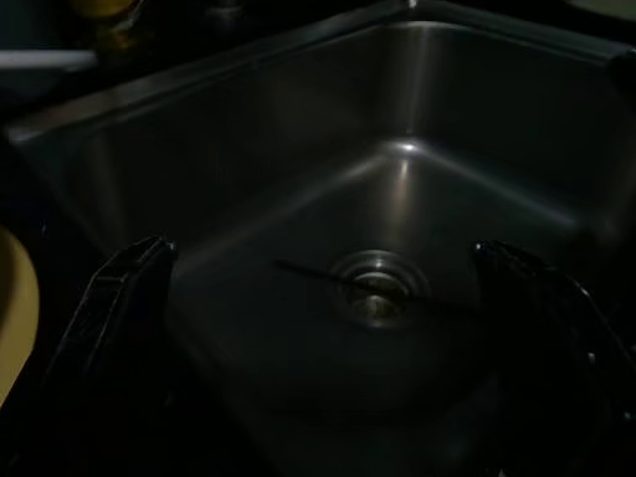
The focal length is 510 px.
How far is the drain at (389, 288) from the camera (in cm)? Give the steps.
True size ~ 10.7 cm
Edge pixels: (331, 288), (429, 288)
Size in pixels = 429 - 331 = 98 px
Distance = focal length * true size / size in pixels = 510 * 10.7 / 98 = 55.7 cm
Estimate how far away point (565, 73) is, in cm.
55.4
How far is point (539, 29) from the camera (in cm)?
57.4
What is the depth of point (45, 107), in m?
0.416
